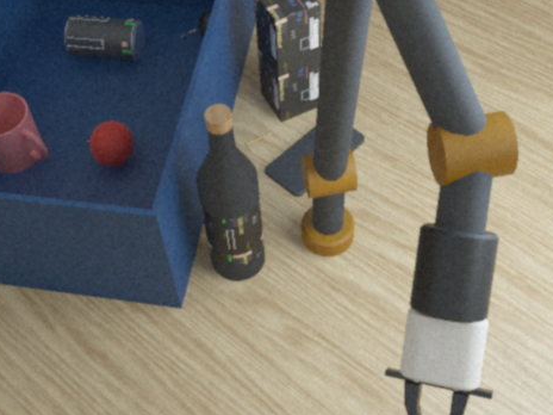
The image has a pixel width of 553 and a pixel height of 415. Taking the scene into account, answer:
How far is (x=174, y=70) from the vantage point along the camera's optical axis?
1.367 metres

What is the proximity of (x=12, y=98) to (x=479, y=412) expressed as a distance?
31.68 inches

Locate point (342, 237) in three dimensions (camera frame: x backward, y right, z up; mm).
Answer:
(-1124, 90, -41)

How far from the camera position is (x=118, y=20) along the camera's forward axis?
53.08 inches

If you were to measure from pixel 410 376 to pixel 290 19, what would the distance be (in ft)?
1.923

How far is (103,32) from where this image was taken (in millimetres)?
1338

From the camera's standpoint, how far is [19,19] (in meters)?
1.390

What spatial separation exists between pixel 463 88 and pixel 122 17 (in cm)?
91.5

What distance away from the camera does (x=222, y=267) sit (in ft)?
3.644

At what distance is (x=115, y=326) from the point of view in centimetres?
109.7

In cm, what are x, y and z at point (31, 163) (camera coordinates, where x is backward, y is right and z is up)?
(-125.9, -37.9, 6.7)

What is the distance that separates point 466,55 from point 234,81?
0.388 m

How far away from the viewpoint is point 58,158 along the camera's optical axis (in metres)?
1.267

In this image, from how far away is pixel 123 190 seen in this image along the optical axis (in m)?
1.226

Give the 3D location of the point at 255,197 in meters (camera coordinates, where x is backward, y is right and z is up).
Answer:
(-1.008, -0.026, 0.012)

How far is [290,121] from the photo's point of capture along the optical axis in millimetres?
1296
